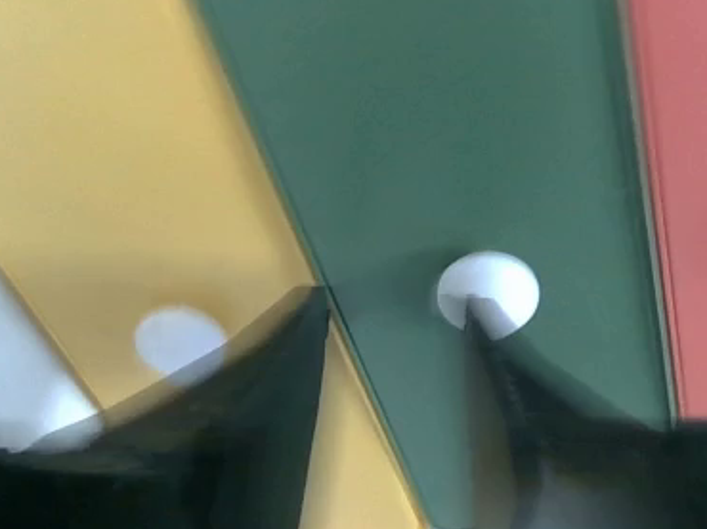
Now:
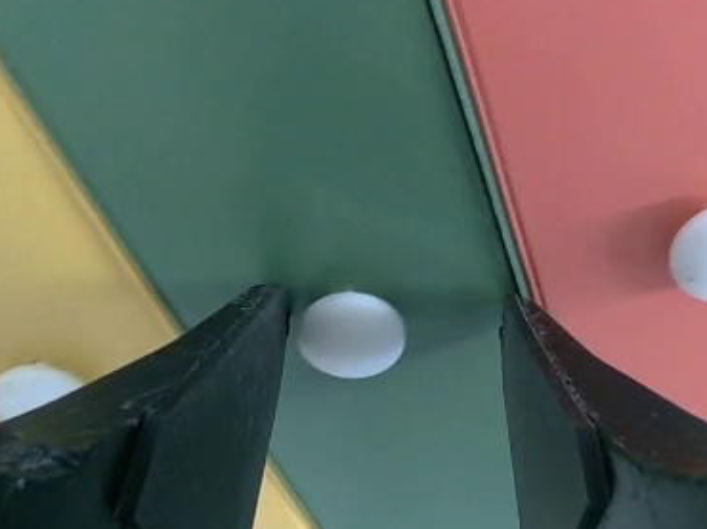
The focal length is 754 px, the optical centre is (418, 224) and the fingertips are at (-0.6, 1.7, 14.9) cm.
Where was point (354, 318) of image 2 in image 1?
[493, 275]
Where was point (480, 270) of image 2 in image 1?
[615, 240]
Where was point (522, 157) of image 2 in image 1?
[673, 133]
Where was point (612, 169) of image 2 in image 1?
out of view
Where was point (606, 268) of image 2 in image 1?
out of view
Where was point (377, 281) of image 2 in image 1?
[518, 244]
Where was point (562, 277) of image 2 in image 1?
[694, 251]
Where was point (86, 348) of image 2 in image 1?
[230, 293]
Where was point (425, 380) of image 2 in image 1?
[549, 342]
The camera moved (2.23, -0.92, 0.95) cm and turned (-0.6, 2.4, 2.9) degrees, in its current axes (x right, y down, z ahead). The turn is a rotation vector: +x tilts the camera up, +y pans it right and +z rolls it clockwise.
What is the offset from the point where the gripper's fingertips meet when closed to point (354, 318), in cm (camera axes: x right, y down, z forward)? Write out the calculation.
Match in image 1: (493, 275)
Lens distortion: small
With the camera's turn undone = (493, 275) rotated by (0.6, -2.4, -2.9) degrees = (463, 264)
Disparity in x = 463 - 354 = 109 px
Pixels from centre = 463 - 418 = 45 px
Depth = (focal length * move right - pixels from centre * move ahead) / disparity = (754 * 2.23 - 45 * 0.95) / 109 = (1681.42 - 42.75) / 109 = 1638.67 / 109 = 15.0 cm
Right of the camera = (x - centre x) * depth / focal length = (354 - 418) * 15.0 / 754 = -1.3 cm
Down from the camera = (y - centre y) * depth / focal length = (318 - 224) * 15.0 / 754 = 1.9 cm
From the fingertips = (right, down, depth) - fingertips = (-1.3, 1.9, 15.0) - (-0.6, 1.7, 14.9) = (-0.7, 0.2, 0.1) cm
Between the fingers? yes
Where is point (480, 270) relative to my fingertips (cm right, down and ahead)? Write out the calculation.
Match in image 1: (615, 240)
Lens distortion: small
With the camera's turn undone = (615, 240) rotated by (0.6, -2.4, -2.9) degrees = (582, 223)
Disparity in x = 582 - 480 = 102 px
Pixels from centre = 582 - 418 = 164 px
Depth = (focal length * move right - pixels from centre * move ahead) / disparity = (754 * 2.23 - 164 * 0.95) / 102 = (1681.42 - 155.8) / 102 = 1525.62 / 102 = 15.0 cm
Right of the camera = (x - centre x) * depth / focal length = (480 - 418) * 15.0 / 754 = 1.2 cm
Down from the camera = (y - centre y) * depth / focal length = (270 - 224) * 15.0 / 754 = 0.9 cm
From the fingertips = (right, down, depth) - fingertips = (1.2, 0.9, 15.0) - (-0.6, 1.7, 14.9) = (1.8, -0.8, 0.1) cm
Between the fingers? maybe
